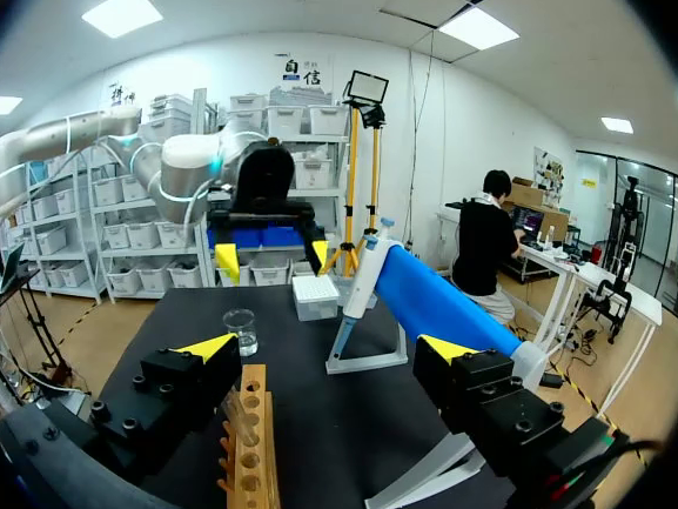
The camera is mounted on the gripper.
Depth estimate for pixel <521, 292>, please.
2.29 m
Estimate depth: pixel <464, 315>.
0.18 m
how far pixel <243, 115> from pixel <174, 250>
1.21 m
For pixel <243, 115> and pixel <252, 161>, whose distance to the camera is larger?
pixel <243, 115>
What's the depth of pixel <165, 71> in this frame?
1.52 m
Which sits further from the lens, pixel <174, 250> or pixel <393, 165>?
pixel <393, 165>
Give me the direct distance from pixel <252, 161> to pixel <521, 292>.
3.06 m
